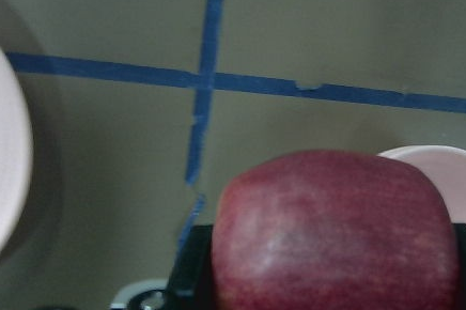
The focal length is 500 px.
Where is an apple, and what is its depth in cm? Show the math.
Location: (335, 247)
Opposite edges: (213, 268), (457, 268)
Span in the image = 457 - 213 = 244 px
Physical span: about 6.3 cm
Distance from the camera = focal length * physical span / span in the image = 500 * 6.3 / 244 = 12.9 cm
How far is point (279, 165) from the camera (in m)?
0.148
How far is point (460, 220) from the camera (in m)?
0.325
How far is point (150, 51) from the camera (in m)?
0.283
